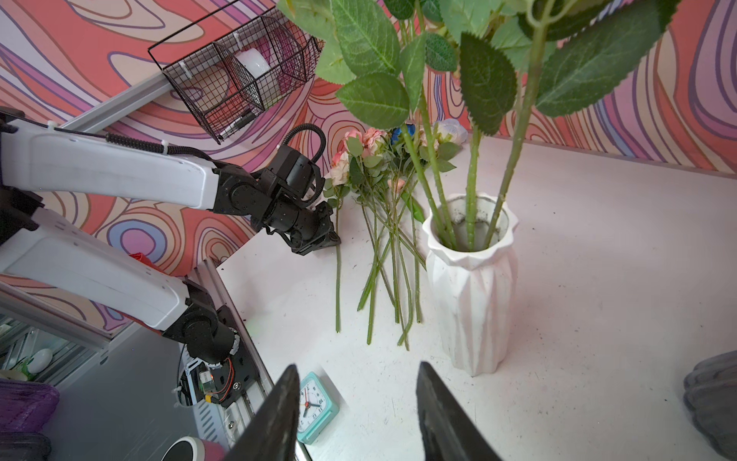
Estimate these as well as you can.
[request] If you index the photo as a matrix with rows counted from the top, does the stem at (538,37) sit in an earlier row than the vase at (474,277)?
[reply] Yes.
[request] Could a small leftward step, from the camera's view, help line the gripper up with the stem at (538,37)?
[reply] No.
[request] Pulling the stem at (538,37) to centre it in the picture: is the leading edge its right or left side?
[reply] Left.
